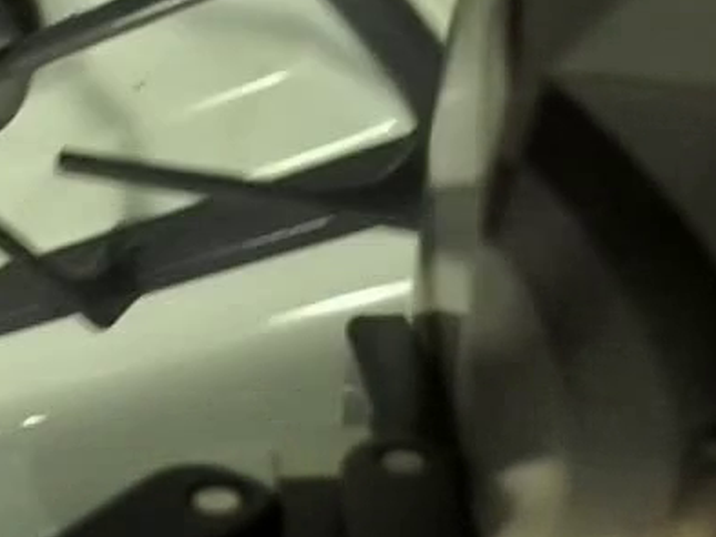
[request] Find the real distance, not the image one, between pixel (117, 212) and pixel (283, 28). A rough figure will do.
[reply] 90 millimetres
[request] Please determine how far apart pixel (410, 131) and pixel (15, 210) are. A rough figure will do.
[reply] 133 millimetres
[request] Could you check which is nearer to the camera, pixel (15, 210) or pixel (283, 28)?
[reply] Pixel (283, 28)
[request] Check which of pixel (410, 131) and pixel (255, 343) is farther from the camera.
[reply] Pixel (255, 343)
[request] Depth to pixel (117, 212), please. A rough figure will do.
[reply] 414 millimetres
